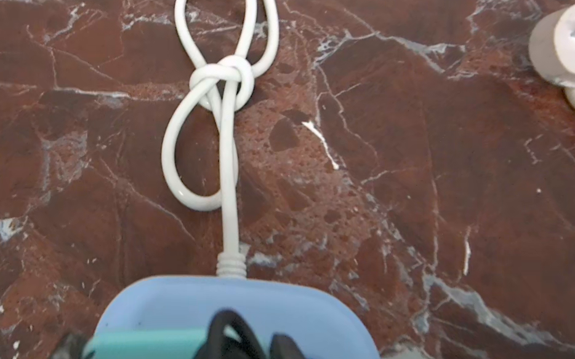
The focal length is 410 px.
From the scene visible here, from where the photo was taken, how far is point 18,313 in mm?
160

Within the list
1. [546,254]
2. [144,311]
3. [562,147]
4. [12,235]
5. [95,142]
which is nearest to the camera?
[144,311]

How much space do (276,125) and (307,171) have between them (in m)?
0.03

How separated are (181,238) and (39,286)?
6.4 centimetres

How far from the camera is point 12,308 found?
0.16 m

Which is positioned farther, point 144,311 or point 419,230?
point 419,230

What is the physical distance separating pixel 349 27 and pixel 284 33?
0.04 m

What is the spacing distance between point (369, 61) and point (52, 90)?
17.2 centimetres

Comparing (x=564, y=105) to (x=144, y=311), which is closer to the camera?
(x=144, y=311)

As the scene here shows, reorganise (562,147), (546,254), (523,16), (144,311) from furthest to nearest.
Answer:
1. (523,16)
2. (562,147)
3. (546,254)
4. (144,311)

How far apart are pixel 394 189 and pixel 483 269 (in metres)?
0.04

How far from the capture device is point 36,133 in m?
0.19

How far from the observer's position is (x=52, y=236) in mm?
173

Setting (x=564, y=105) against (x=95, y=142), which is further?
(x=564, y=105)

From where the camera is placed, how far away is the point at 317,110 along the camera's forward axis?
222 mm

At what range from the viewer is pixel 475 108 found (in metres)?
0.24

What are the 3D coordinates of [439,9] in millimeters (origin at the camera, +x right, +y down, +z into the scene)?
(83, -93, 260)

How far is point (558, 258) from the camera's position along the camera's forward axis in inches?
8.53

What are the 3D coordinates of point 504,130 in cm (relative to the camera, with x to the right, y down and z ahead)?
(9.9, -2.5, 23.7)

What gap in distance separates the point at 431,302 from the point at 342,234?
1.58 inches

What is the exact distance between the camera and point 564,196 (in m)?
0.23

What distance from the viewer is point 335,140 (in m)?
0.22

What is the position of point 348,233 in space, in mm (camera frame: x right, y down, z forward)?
(23, 21, 202)
